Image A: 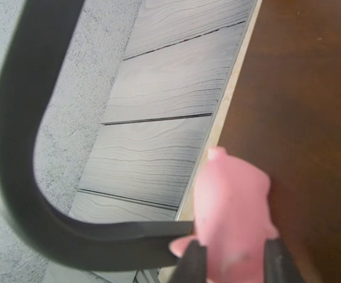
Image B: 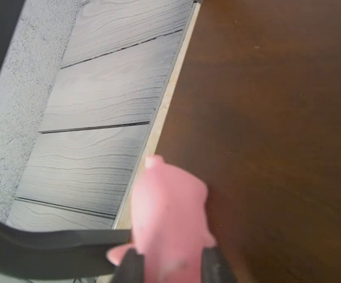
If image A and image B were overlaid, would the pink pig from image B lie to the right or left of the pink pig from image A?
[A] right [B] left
[B] left
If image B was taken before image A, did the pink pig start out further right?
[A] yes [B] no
[B] no
